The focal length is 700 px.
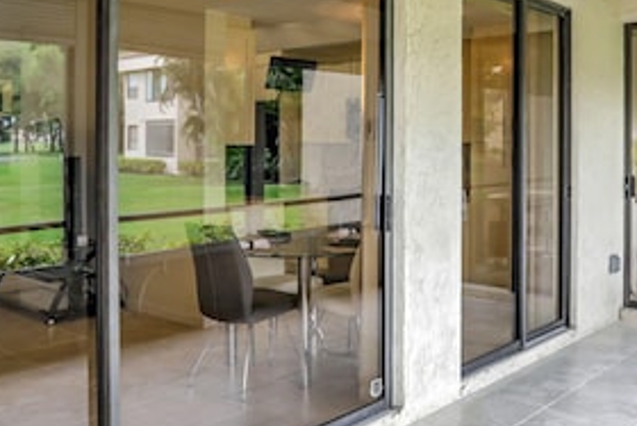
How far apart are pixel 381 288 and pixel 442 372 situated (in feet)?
2.05

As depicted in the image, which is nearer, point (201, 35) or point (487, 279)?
point (201, 35)

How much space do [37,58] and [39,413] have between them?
1555 millimetres

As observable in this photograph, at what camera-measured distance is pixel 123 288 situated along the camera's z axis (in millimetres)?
2754

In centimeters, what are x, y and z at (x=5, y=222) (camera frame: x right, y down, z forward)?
(-106, 1, 276)

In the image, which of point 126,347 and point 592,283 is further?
point 592,283

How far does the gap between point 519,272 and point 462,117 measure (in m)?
1.18

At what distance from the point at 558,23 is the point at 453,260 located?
2.07 metres

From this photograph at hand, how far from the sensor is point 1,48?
274 cm

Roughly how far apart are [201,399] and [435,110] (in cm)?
180

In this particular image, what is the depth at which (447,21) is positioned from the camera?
11.9 ft

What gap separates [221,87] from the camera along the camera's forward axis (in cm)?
365

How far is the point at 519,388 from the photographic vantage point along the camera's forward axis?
4.05m

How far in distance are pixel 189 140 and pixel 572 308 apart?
299 centimetres

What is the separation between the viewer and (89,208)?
102 inches

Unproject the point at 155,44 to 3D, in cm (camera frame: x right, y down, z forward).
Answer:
(-67, -72, 310)

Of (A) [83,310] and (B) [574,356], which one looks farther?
(B) [574,356]

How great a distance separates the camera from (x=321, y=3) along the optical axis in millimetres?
3449

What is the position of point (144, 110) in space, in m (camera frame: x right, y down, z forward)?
(-0.67, -0.42, 2.97)

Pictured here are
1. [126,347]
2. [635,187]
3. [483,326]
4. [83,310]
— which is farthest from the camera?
[635,187]

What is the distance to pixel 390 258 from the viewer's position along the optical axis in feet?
11.7

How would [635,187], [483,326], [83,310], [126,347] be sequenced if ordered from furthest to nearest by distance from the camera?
[635,187], [483,326], [126,347], [83,310]

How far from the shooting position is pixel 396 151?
3.49 meters
